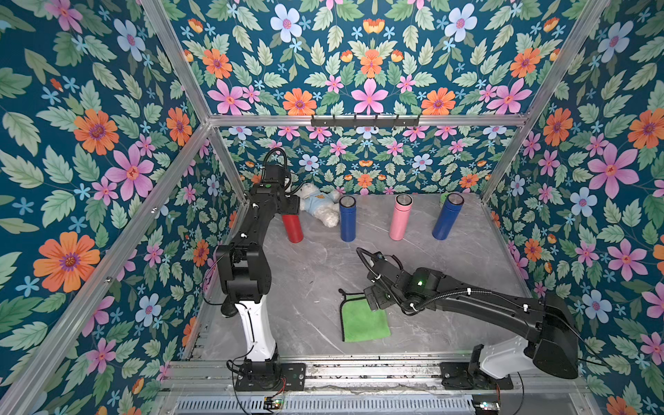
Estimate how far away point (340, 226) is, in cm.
101.9
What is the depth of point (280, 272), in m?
0.979
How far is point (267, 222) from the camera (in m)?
0.639
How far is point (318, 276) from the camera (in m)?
0.960
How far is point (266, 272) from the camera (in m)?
0.572
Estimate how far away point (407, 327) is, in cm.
85.1
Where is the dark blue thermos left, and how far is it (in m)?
(348, 210), 0.918 m
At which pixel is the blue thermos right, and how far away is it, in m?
(448, 215), 0.967 m
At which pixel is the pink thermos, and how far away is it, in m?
(400, 217), 0.965 m
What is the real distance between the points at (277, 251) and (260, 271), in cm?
50.8
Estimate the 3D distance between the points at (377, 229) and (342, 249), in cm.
17.8
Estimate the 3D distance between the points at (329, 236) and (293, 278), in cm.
23.1
